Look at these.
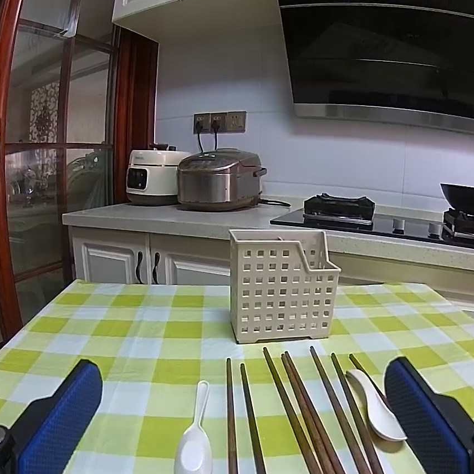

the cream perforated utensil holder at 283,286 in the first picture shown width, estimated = 15 cm
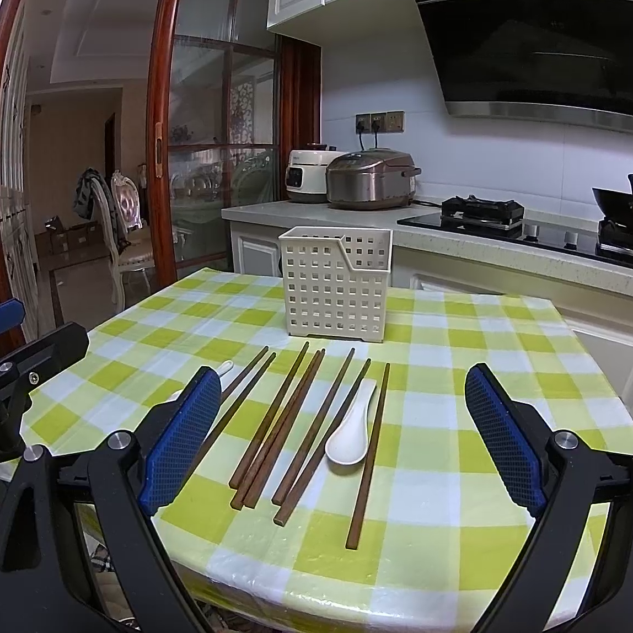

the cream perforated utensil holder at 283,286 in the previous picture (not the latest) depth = 46 cm
